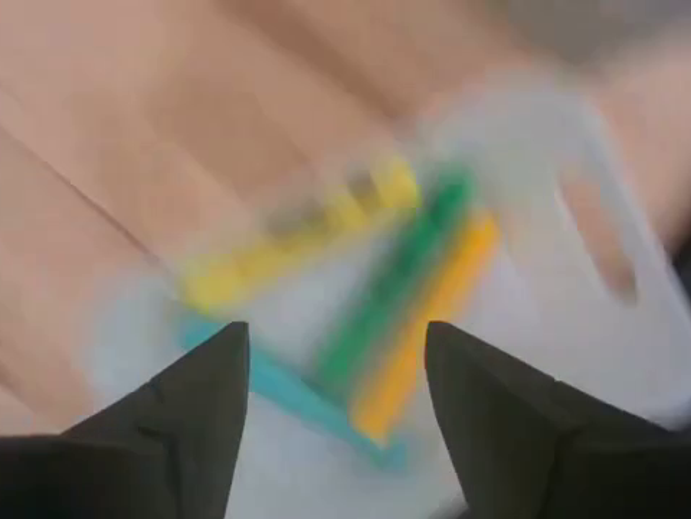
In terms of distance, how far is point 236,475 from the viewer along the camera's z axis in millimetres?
225

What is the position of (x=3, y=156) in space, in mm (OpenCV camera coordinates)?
(-163, -49, 205)

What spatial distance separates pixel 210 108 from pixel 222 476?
193 millimetres

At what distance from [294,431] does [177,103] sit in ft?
0.572

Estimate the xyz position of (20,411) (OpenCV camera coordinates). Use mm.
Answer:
(-153, 72, 204)

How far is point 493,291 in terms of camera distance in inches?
10.20

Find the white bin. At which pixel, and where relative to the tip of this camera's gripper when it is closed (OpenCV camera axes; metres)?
(618, 309), offset (0.152, 0.009, 0.166)

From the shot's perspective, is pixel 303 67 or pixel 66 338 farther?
pixel 303 67

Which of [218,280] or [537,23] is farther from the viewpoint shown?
[537,23]

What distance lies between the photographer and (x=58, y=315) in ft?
0.686

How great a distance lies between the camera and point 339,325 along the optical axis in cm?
24.0

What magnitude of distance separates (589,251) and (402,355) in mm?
122

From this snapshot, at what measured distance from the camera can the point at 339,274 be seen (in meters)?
0.240

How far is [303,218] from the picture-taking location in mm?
238

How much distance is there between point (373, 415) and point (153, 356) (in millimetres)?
115

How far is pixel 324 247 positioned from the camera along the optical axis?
239 millimetres

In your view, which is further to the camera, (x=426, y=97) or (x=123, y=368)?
(x=426, y=97)

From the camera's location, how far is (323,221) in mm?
238
